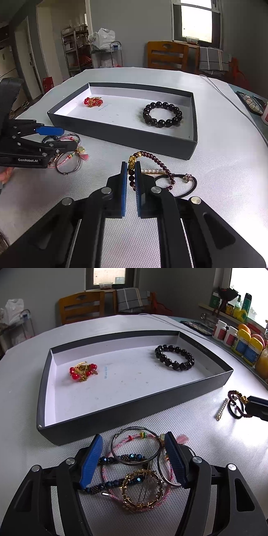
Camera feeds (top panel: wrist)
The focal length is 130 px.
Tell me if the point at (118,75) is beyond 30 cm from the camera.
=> Yep.
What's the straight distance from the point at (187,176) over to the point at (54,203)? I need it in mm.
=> 188
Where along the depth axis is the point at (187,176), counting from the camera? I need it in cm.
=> 15.6
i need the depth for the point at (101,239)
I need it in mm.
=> 39
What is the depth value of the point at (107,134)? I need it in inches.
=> 8.0
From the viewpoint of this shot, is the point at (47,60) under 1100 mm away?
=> Nope.
